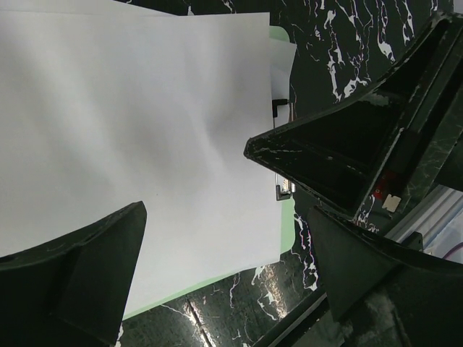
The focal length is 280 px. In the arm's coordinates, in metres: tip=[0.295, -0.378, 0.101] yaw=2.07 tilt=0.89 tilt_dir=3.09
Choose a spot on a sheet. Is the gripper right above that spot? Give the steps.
Sheet: at (113, 122)
Spot straight below the gripper: (170, 187)
Offset right in the image ≈ -0.039 m
Offset up in the image ≈ 0.049 m
Image right, in the arm's axes = (cos(yaw), sin(yaw)) = (cos(2.07), sin(2.07)) = (-0.479, 0.878)
Image up, in the arm's axes = (-sin(yaw), cos(yaw)) = (-0.878, -0.479)
Move = offset right × image right + offset up × image up = -0.039 × (-0.479, 0.878) + 0.049 × (-0.878, -0.479) = (-0.024, -0.058) m
New position = tip + move = (0.295, -0.378) + (-0.024, -0.058) = (0.271, -0.436) m
Distance to move = √((-0.024)² + (-0.058)²) = 0.063 m
Lined up (within 0.02 m)? 0.063 ≥ 0.02, so no
